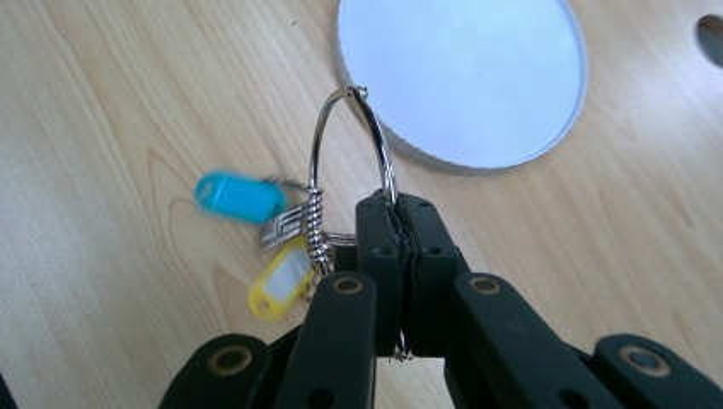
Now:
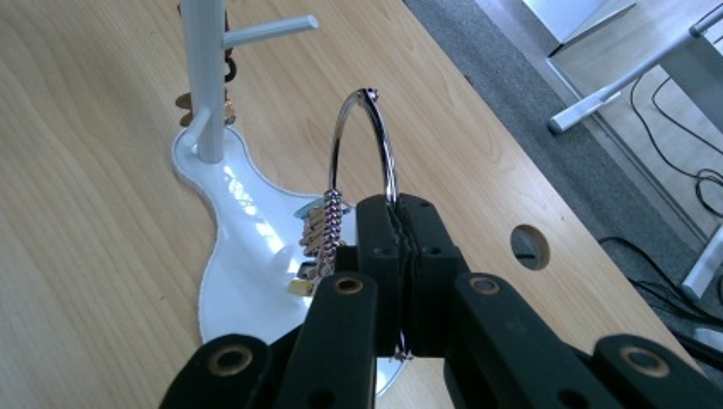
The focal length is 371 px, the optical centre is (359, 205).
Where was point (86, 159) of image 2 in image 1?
out of view
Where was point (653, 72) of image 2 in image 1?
out of view
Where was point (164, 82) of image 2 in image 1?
out of view
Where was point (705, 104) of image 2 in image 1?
out of view
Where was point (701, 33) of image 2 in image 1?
out of view
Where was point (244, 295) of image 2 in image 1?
[387, 24]
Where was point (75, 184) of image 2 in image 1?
out of view
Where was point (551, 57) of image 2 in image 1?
out of view
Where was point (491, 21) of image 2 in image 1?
out of view
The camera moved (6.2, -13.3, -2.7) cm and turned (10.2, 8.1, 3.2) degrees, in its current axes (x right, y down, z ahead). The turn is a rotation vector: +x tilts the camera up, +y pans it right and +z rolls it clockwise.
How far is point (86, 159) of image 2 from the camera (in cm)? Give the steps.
Match in image 1: out of view, so can't triangulate
Depth ~ 27.9 cm
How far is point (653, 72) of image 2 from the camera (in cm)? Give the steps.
Match in image 1: out of view, so can't triangulate
Depth ~ 188.4 cm
